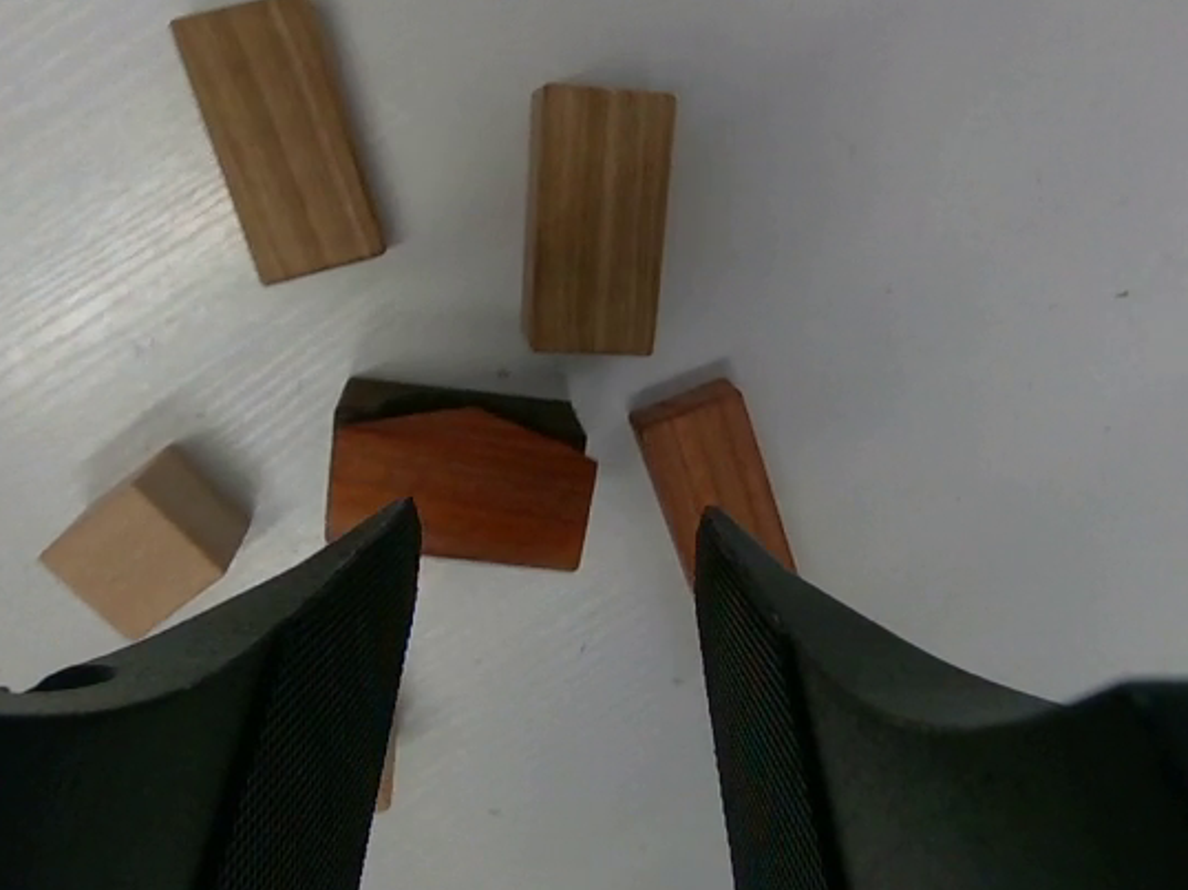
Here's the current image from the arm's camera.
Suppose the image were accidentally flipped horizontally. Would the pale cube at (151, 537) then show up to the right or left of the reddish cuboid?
Right
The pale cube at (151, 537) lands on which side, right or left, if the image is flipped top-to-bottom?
Left
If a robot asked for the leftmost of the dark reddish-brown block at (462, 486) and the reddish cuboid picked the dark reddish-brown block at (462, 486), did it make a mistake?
No
